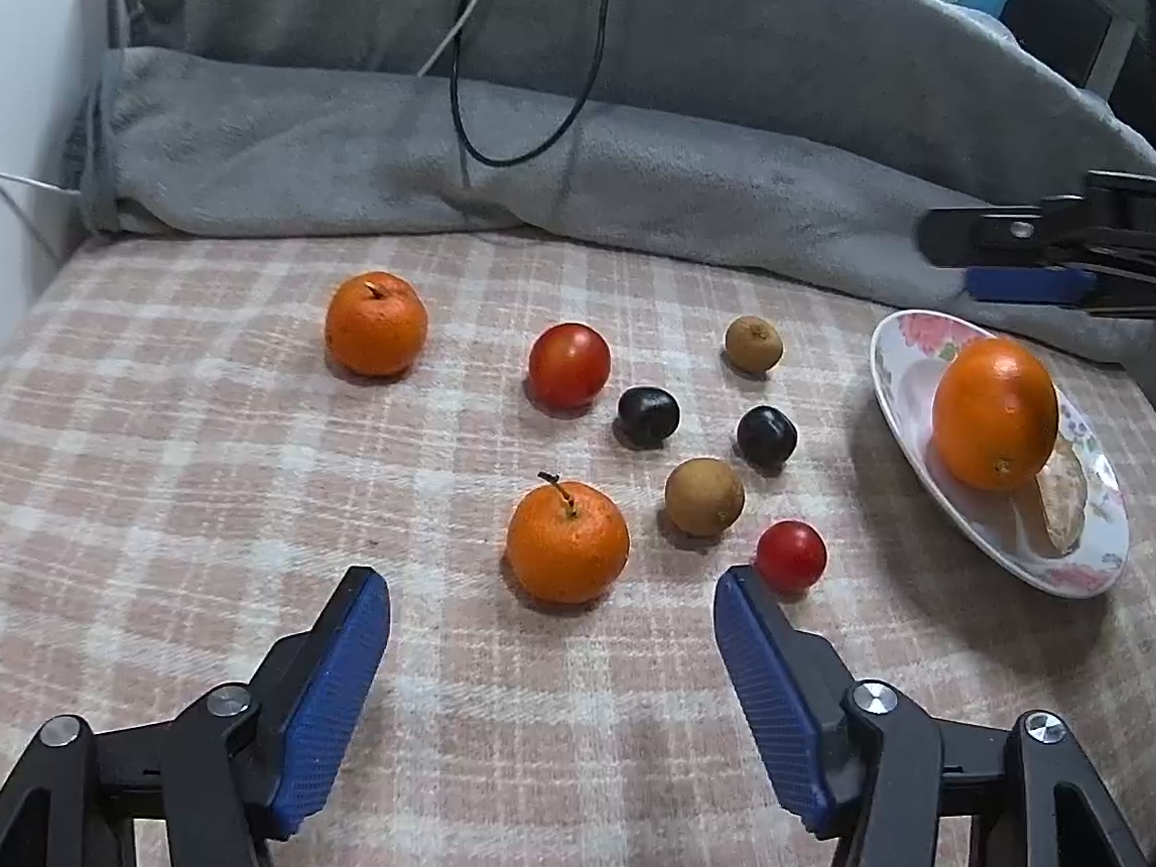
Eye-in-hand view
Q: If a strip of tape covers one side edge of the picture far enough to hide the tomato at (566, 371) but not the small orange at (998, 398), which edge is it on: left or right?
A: left
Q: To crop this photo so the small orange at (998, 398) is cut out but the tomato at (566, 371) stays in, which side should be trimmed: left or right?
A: right
